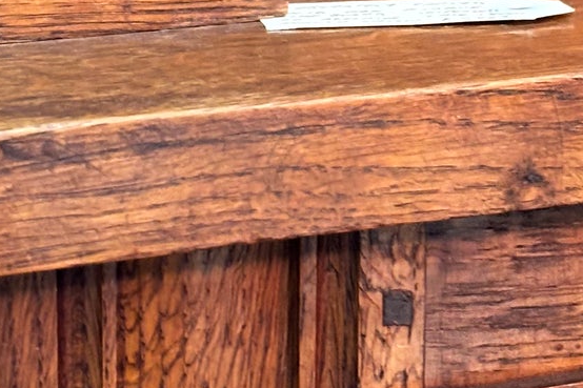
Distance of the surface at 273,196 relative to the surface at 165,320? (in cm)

6.4 cm

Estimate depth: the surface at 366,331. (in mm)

1185 mm

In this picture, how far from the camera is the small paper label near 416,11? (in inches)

49.8 in

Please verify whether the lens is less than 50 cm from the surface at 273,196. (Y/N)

N

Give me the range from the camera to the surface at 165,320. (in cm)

115.7 cm

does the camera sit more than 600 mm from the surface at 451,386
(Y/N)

Y

